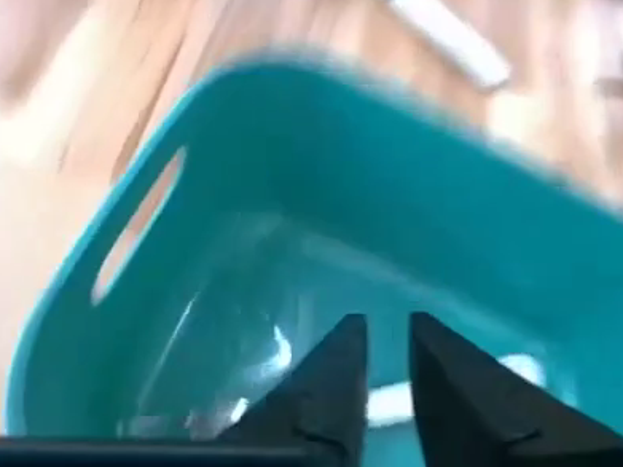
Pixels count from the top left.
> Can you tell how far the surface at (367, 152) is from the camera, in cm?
19.4
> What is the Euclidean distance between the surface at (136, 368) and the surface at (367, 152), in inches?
4.5
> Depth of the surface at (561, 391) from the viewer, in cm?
22.5
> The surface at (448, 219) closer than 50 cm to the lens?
Yes.
